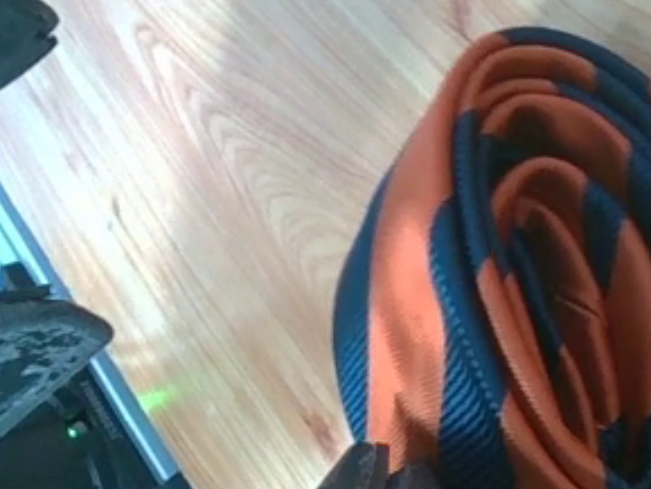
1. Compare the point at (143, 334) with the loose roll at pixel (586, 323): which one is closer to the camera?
the loose roll at pixel (586, 323)
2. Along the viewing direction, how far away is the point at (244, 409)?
327 millimetres
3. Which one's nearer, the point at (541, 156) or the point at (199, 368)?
the point at (541, 156)
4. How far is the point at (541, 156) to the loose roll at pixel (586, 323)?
26 millimetres
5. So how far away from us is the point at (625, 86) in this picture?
149 millimetres
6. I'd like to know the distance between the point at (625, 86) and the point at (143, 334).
271 millimetres
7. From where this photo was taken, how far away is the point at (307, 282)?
267 millimetres
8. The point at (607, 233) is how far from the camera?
138 millimetres
